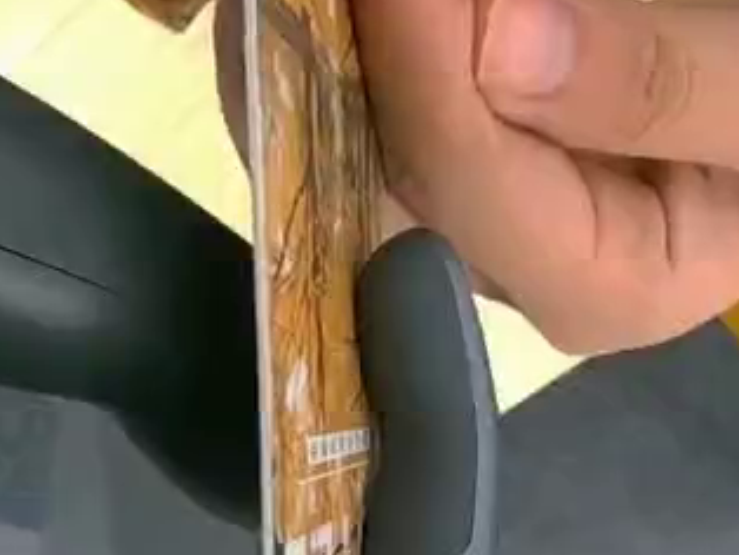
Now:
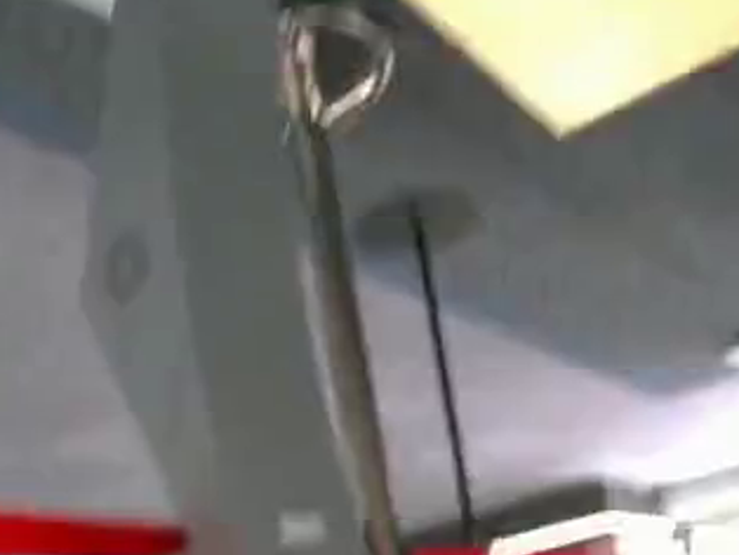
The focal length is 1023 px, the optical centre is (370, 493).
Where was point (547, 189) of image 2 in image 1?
[505, 521]
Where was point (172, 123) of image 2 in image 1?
[117, 484]
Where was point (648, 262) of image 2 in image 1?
out of view
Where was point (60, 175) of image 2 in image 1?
[28, 550]
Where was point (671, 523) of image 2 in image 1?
out of view
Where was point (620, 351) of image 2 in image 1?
out of view
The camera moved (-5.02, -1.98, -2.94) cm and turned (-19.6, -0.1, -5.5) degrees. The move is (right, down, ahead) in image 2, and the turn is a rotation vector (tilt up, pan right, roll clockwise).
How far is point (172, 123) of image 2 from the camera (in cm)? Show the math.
Match in image 1: (117, 484)
Lens distortion: small
Without the rotation = (117, 484) rotated by (19.6, 0.1, 5.5) degrees = (121, 92)
Shift in x = 121 - 172 = -51 px
Pixels from centre = 121 - 370 = -249 px
Depth = (focal length * move right - pixels from centre * move ahead) / shift = (1023 * (-5.02) - (-249) * (-2.94)) / (-51) = (-5135.46 - 732.06) / (-51) = -5867.52 / (-51) = 115.0 cm
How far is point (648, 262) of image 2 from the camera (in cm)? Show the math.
Match in image 1: out of view, so can't triangulate
Depth by eye ~ 283.8 cm
